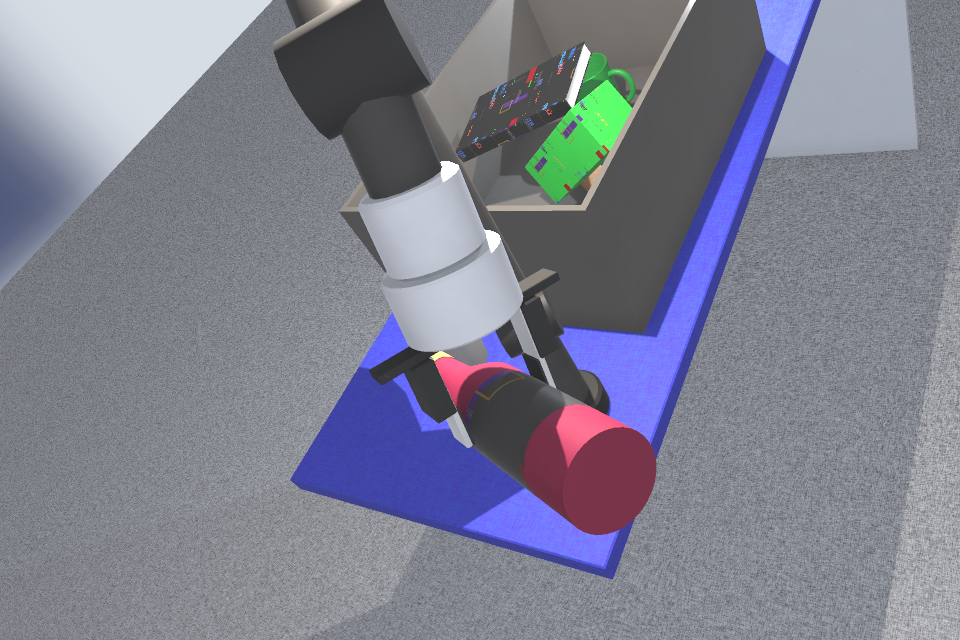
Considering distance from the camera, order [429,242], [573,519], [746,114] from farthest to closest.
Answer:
[746,114]
[429,242]
[573,519]

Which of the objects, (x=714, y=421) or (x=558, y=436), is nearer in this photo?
(x=558, y=436)

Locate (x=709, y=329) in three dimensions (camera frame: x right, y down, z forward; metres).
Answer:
(0.634, 0.026, 2.153)

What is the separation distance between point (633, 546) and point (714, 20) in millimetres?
1208

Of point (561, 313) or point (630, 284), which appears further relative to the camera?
point (561, 313)

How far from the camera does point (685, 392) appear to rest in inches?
80.87

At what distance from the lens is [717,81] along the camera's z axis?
1131mm

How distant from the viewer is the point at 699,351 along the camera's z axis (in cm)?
212.0

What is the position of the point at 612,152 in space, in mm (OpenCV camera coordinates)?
(155, -196, 910)

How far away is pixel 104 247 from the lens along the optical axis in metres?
4.408

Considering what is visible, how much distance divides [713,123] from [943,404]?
1.030m

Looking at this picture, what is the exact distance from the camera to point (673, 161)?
3.395ft

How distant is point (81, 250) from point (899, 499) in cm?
437.9

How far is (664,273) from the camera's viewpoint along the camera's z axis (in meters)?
1.041

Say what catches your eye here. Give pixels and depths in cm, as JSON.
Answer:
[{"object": "bottle", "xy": [553, 444], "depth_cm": 41.3}]

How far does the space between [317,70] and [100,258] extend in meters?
4.433

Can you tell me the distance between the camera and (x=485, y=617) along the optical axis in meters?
1.889

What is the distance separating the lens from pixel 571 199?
4.097 feet
